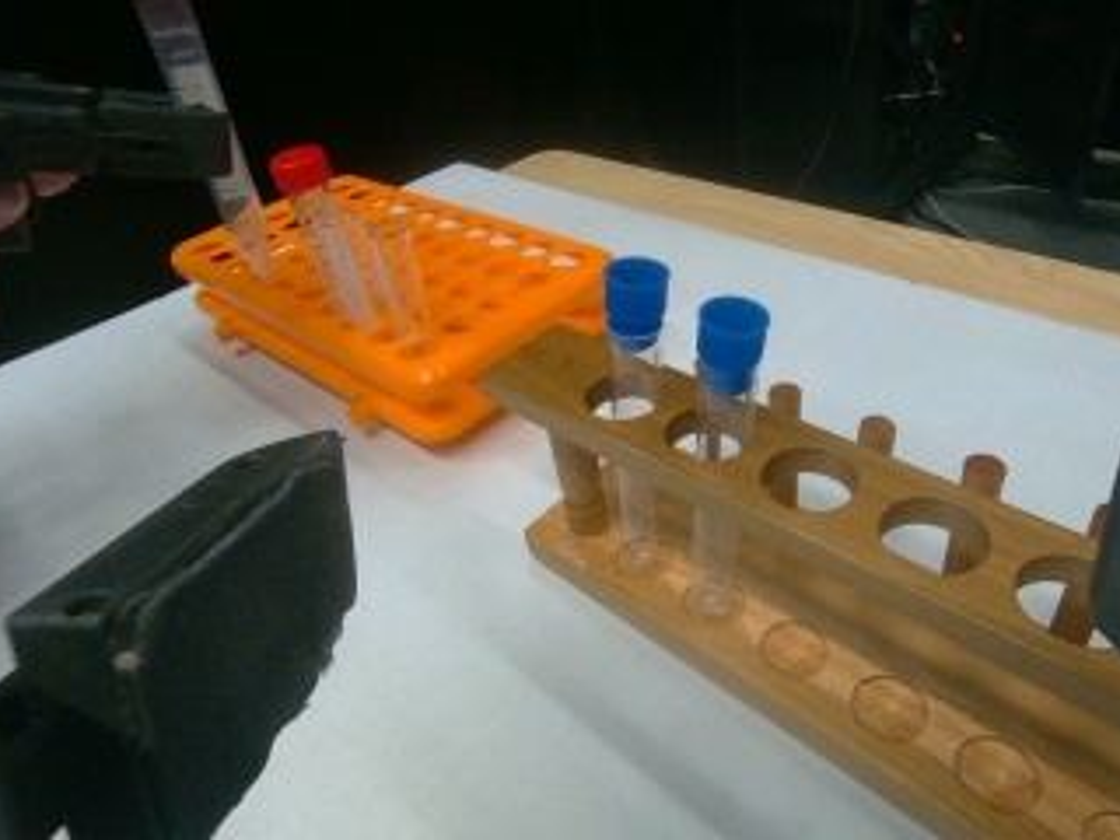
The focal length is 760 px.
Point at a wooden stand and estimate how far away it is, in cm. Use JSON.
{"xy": [992, 719], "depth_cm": 20.1}
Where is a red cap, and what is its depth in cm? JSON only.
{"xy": [302, 166], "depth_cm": 28.9}
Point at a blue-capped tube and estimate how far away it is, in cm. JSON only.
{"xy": [733, 316], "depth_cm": 17.4}
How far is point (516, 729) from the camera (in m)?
0.230
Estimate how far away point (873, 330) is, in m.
0.373
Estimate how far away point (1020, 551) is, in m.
0.155
